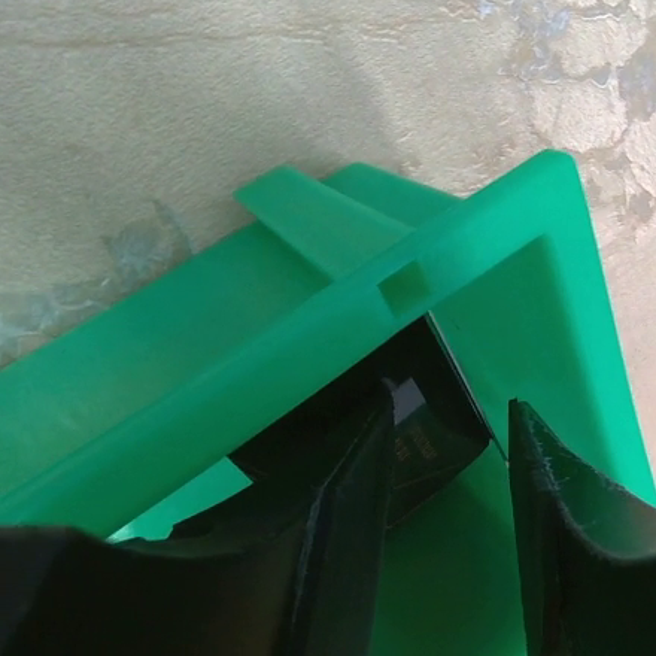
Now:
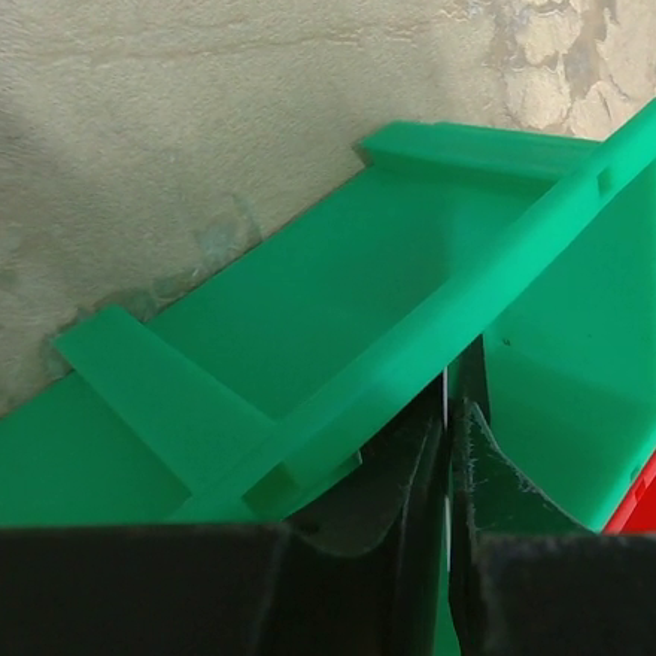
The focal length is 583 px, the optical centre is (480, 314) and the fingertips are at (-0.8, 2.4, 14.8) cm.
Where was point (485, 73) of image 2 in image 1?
[502, 83]
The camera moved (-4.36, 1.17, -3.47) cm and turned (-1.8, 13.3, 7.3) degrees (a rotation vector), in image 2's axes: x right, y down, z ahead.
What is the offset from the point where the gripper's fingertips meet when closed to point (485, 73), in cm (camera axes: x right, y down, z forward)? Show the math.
In image 1: (502, 83)
Lens distortion: small
Without the rotation = (502, 83) rotated by (1.8, -13.3, -7.3) degrees = (333, 63)
Shift in x = 333 - 485 = -152 px
Pixels from centre = 333 - 480 = -147 px
Depth = (focal length · move right - pixels from centre · move ahead) / shift = (583 · (-4.36) - (-147) · (-3.47)) / (-152) = (-2541.88 - 510.09) / (-152) = -3051.97 / (-152) = 20.1 cm
Right of the camera = (x - centre x) · depth / focal length = (485 - 480) · 20.1 / 583 = 0.2 cm
Down from the camera = (y - centre y) · depth / focal length = (73 - 314) · 20.1 / 583 = -8.3 cm
From the fingertips = (right, down, depth) - fingertips = (0.2, -8.3, 20.1) - (-0.8, 2.4, 14.8) = (1.0, -10.7, 5.3) cm
Between the fingers? no
